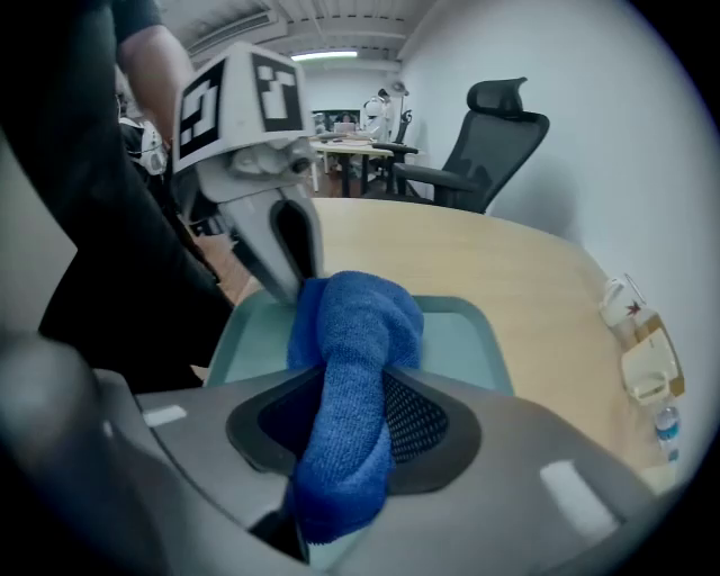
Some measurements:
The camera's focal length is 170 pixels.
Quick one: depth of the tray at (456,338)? ~142 millimetres
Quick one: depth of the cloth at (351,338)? ~102 millimetres
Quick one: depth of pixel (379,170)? ~2525 millimetres
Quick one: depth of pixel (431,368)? ~125 millimetres
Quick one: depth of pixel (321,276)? ~166 millimetres
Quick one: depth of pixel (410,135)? ~2090 millimetres
